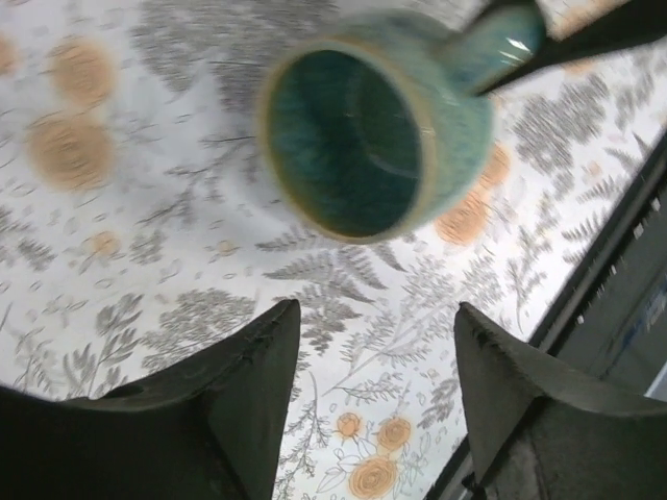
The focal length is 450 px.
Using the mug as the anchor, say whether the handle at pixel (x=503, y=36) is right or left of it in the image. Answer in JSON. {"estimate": "right"}
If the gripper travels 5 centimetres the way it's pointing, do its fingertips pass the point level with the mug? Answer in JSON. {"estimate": false}
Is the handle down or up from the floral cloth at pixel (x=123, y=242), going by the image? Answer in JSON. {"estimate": "up"}
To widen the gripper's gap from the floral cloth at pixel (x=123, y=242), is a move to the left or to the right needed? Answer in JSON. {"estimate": "right"}
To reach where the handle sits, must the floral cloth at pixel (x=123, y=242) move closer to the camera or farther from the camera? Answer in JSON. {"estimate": "closer"}
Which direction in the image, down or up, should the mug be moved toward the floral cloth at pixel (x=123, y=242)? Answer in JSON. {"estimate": "down"}
